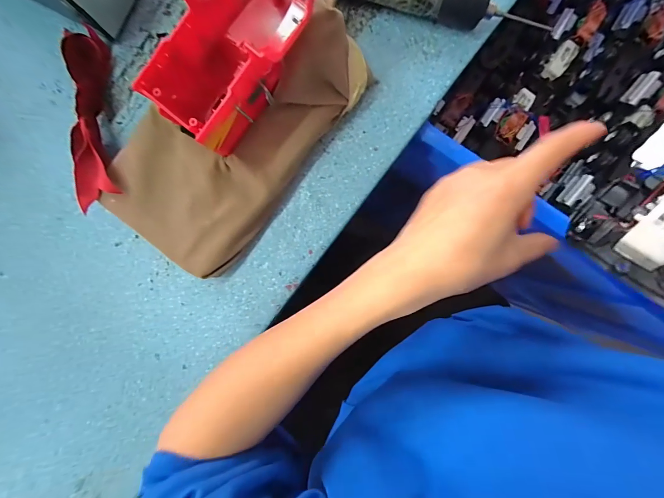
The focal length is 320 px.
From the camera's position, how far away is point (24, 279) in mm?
287

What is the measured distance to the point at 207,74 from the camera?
0.23 m

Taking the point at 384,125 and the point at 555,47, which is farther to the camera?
the point at 555,47

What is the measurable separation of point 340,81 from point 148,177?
0.18 meters

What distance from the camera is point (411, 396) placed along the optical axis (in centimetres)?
24.4

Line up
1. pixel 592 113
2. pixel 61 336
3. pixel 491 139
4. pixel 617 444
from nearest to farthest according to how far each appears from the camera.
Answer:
pixel 617 444 < pixel 61 336 < pixel 491 139 < pixel 592 113

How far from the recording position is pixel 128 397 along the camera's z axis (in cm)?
29.5

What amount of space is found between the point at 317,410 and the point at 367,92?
341 millimetres

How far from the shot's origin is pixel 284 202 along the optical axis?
295 mm

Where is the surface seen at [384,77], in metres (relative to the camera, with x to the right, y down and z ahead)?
(0.049, -0.159, 0.293)

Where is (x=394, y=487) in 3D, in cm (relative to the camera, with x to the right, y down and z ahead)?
(3.7, 14.1, 18.7)

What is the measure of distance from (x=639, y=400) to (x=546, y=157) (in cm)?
14.0

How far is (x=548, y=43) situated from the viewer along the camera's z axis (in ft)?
1.54

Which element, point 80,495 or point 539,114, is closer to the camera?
point 80,495

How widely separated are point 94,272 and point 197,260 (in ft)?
0.37

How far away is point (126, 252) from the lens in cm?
29.3

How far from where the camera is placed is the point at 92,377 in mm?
293

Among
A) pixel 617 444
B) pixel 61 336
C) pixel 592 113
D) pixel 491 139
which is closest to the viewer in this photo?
pixel 617 444

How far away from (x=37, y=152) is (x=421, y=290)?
359mm

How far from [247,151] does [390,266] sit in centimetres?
15.4

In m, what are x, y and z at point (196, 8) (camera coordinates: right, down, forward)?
(-0.084, -0.149, 0.196)

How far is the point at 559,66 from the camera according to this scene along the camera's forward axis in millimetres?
470
